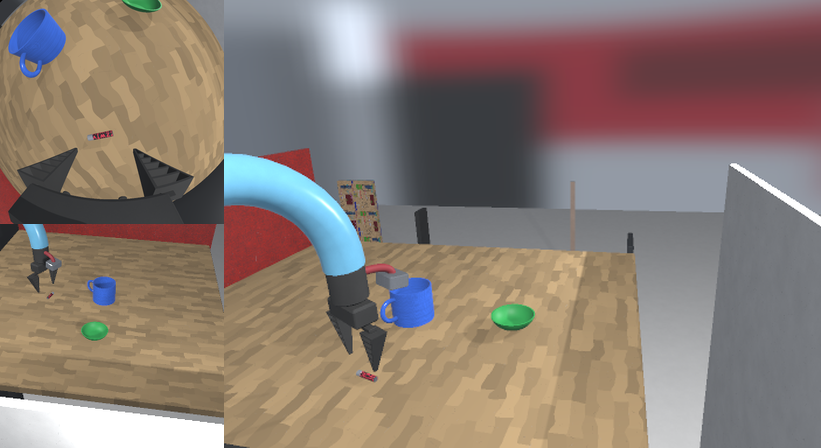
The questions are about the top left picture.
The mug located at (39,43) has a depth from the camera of 10 cm.
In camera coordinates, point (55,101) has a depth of 16 cm.
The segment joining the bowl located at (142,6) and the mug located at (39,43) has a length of 24 cm.
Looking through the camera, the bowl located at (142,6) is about 13 cm away.
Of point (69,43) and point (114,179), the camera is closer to point (69,43).
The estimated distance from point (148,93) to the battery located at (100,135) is 11 cm.
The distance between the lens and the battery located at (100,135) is 16 cm.
